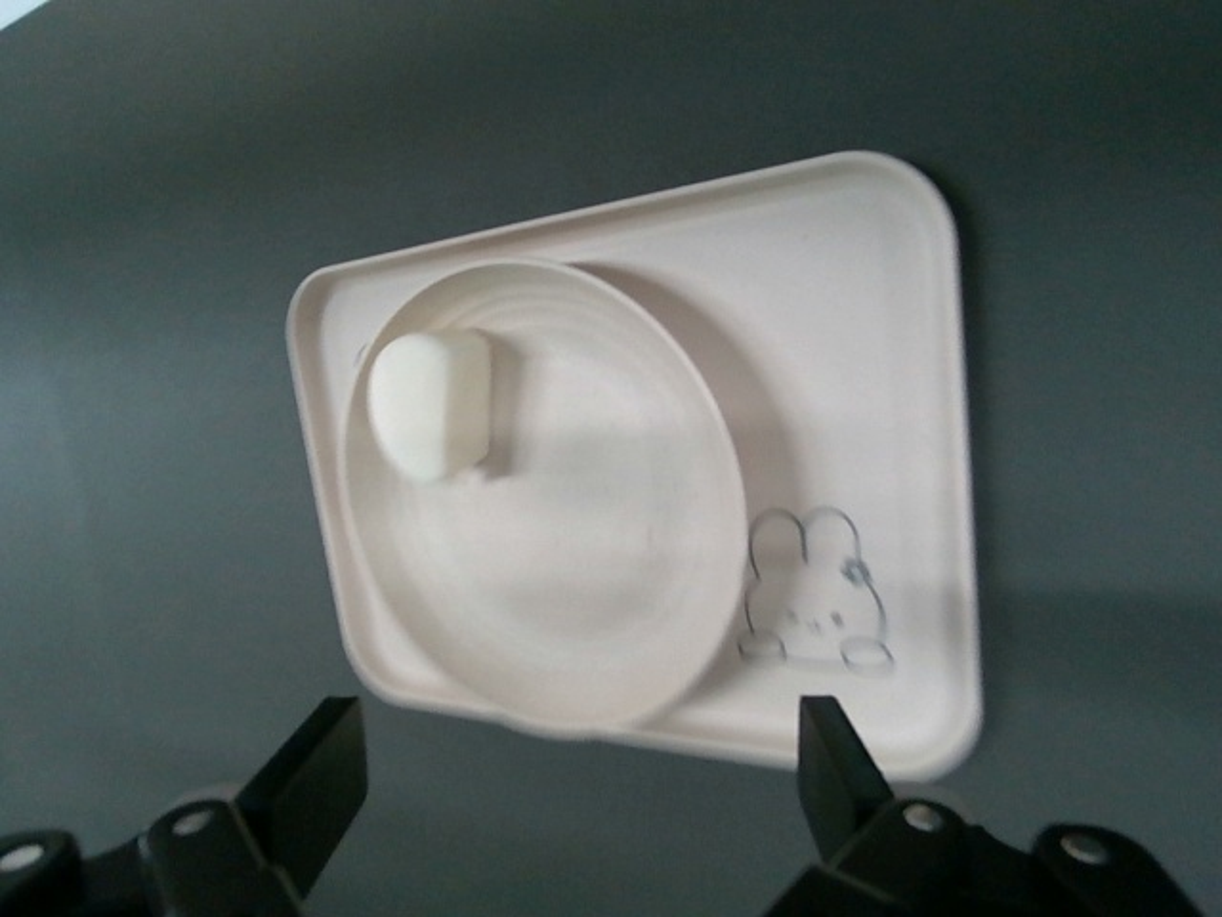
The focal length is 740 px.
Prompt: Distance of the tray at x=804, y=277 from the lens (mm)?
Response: Maybe 260 mm.

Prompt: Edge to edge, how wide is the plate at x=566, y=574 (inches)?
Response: 7.7 in or so.

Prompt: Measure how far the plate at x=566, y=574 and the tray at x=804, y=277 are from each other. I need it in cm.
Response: roughly 15.8 cm

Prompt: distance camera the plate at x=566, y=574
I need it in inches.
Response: The plate at x=566, y=574 sits about 12.8 in away.

